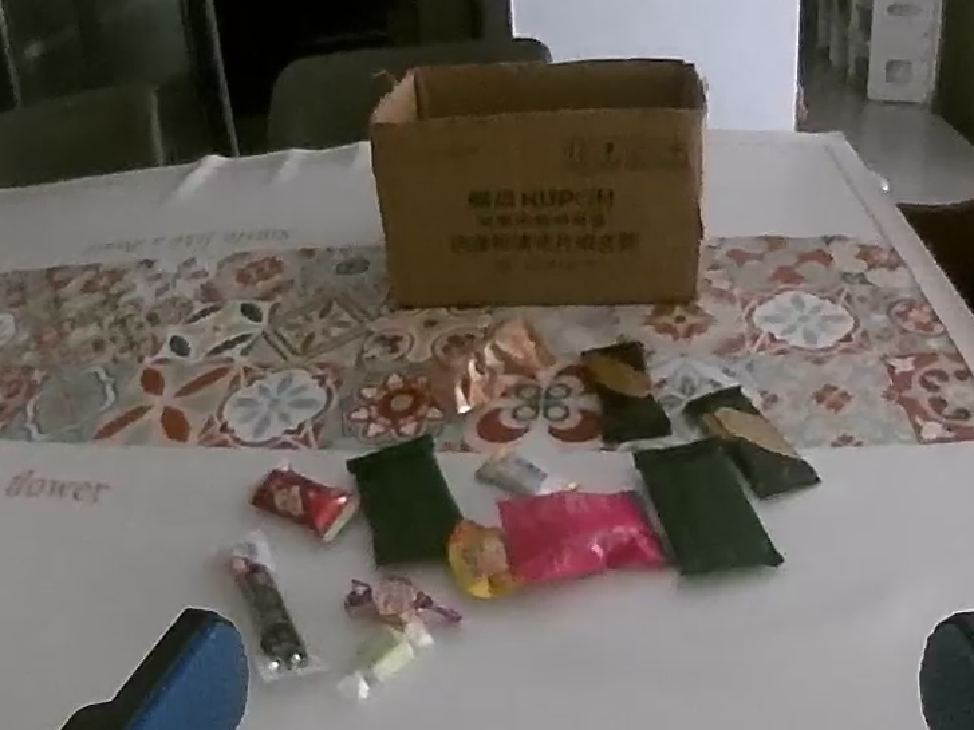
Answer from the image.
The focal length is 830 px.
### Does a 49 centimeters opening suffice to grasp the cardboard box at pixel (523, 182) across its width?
yes

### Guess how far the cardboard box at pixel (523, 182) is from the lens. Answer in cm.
55.3 centimeters

